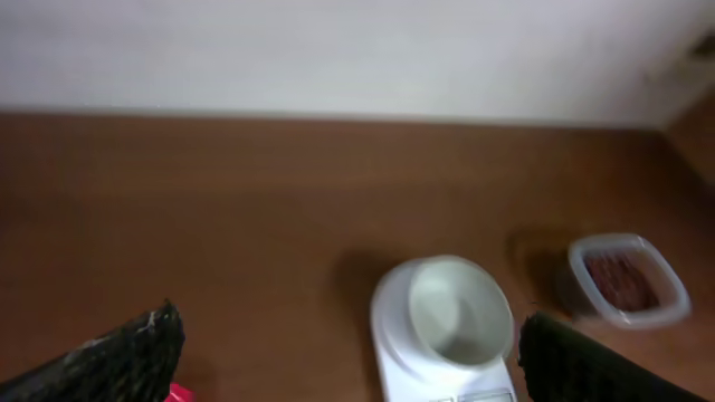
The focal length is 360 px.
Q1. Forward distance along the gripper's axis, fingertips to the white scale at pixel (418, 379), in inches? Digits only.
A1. 7.9

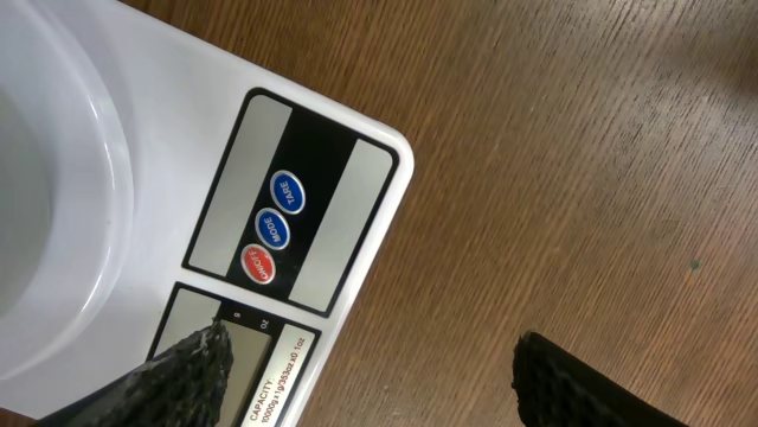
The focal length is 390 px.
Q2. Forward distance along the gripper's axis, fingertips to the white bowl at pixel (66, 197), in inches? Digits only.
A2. 1.3

